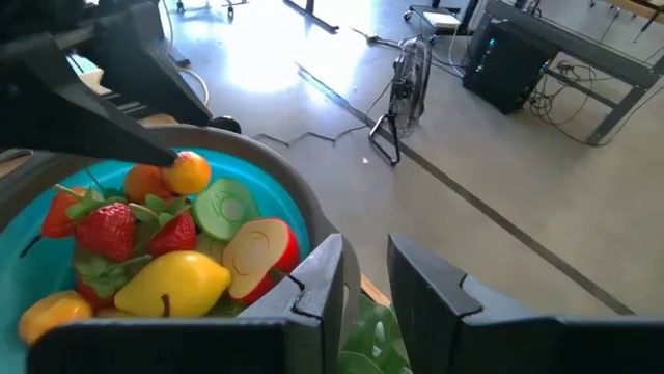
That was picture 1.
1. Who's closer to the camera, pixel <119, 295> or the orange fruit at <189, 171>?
Pixel <119, 295>.
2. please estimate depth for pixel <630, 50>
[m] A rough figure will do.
~2.5 meters.
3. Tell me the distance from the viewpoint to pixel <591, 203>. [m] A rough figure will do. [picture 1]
~2.0 meters.
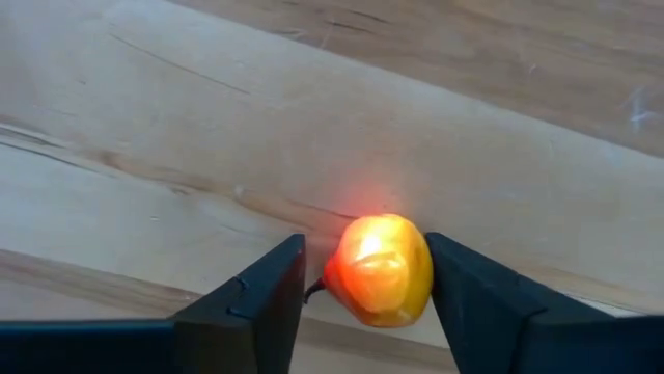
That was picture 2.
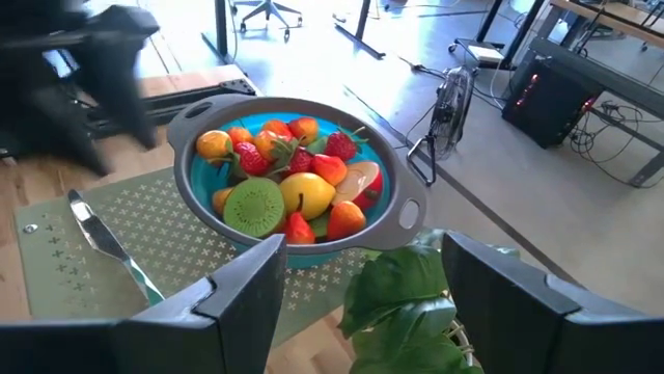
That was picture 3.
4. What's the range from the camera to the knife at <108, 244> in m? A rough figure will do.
~0.3 meters.
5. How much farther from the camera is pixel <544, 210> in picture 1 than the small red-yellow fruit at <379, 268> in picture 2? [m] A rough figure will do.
1.8 meters.
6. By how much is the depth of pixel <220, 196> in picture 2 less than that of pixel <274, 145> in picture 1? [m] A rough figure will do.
1.8 meters.
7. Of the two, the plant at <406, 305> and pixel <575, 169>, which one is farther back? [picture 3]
Pixel <575, 169>.
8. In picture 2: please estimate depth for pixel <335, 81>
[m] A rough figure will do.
~0.1 meters.
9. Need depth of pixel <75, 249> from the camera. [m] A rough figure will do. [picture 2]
~0.1 meters.
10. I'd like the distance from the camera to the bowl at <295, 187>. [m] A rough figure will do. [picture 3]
~0.3 meters.
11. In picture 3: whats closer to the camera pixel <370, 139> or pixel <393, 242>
Pixel <393, 242>.
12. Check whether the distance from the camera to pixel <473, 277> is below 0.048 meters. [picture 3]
Nope.
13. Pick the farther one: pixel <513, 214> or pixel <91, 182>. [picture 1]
Pixel <513, 214>.
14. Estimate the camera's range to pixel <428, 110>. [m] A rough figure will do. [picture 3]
~2.6 meters.
